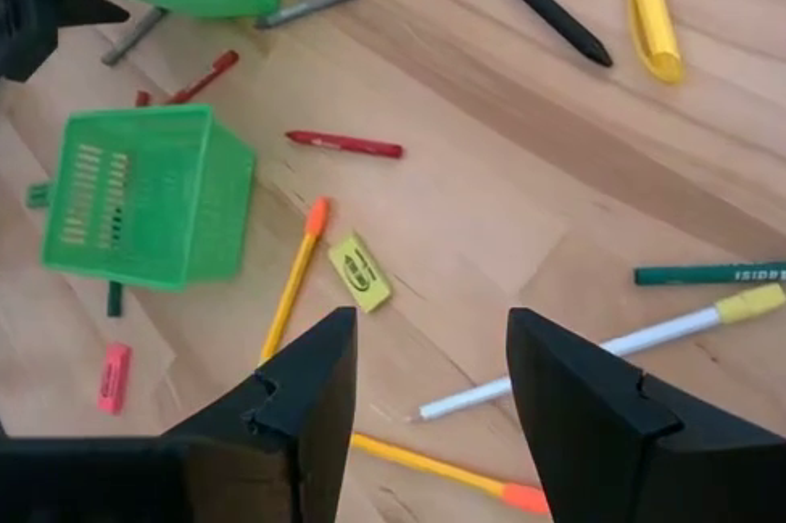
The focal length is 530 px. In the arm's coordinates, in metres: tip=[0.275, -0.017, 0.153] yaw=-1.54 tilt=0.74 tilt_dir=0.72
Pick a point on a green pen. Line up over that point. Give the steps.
Green pen: pixel (764, 272)
Where the gripper would land: (583, 333)
Gap right in the picture ≈ 0.074 m
Gap up in the picture ≈ 0.024 m
Picture right, in the arm's axes = (cos(yaw), sin(yaw)) = (cos(-1.54), sin(-1.54)) = (0.031, -1.000)
Picture up, in the arm's axes = (-sin(yaw), cos(yaw)) = (1.000, 0.031)
Move = gap right · picture right + gap up · picture up = 0.074 · (0.031, -1.000) + 0.024 · (1.000, 0.031) = (0.026, -0.073) m
Goal = tip + move = (0.275, -0.017) + (0.026, -0.073) = (0.301, -0.090) m
Distance to move = √(0.026² + (-0.073)²) = 0.077 m
Lined up already (within 0.02 m)? 0.077 ≥ 0.02, so no
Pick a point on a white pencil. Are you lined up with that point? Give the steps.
White pencil: pixel (661, 333)
Where the gripper would land: (583, 333)
Gap right in the picture ≈ 0.033 m
Gap up in the picture ≈ -0.001 m
Picture right, in the arm's axes = (cos(yaw), sin(yaw)) = (cos(-1.54), sin(-1.54)) = (0.031, -1.000)
Picture up, in the arm's axes = (-sin(yaw), cos(yaw)) = (1.000, 0.031)
Move = gap right · picture right + gap up · picture up = 0.033 · (0.031, -1.000) + (-0.001) · (1.000, 0.031) = (0.000, -0.033) m
Goal = tip + move = (0.275, -0.017) + (0.000, -0.033) = (0.275, -0.050) m
Distance to move = √(0.000² + (-0.033)²) = 0.033 m
Lined up (within 0.02 m)? 0.033 ≥ 0.02, so no
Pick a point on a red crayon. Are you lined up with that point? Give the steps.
Red crayon: pixel (345, 145)
Where the gripper would land: (583, 333)
Gap right in the picture ≈ -0.132 m
Gap up in the picture ≈ 0.114 m
Picture right, in the arm's axes = (cos(yaw), sin(yaw)) = (cos(-1.54), sin(-1.54)) = (0.031, -1.000)
Picture up, in the arm's axes = (-sin(yaw), cos(yaw)) = (1.000, 0.031)
Move = gap right · picture right + gap up · picture up = -0.132 · (0.031, -1.000) + 0.114 · (1.000, 0.031) = (0.110, 0.136) m
Goal = tip + move = (0.275, -0.017) + (0.110, 0.136) = (0.385, 0.119) m
Distance to move = √(0.110² + 0.136²) = 0.175 m
Lined up (within 0.02 m)? 0.175 ≥ 0.02, so no
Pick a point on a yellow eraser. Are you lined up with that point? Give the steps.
Yellow eraser: pixel (358, 272)
Where the gripper would land: (583, 333)
Gap right in the picture ≈ -0.121 m
Gap up in the picture ≈ 0.035 m
Picture right, in the arm's axes = (cos(yaw), sin(yaw)) = (cos(-1.54), sin(-1.54)) = (0.031, -1.000)
Picture up, in the arm's axes = (-sin(yaw), cos(yaw)) = (1.000, 0.031)
Move = gap right · picture right + gap up · picture up = -0.121 · (0.031, -1.000) + 0.035 · (1.000, 0.031) = (0.031, 0.122) m
Goal = tip + move = (0.275, -0.017) + (0.031, 0.122) = (0.306, 0.105) m
Distance to move = √(0.031² + 0.122²) = 0.126 m
Lined up (within 0.02 m)? 0.126 ≥ 0.02, so no
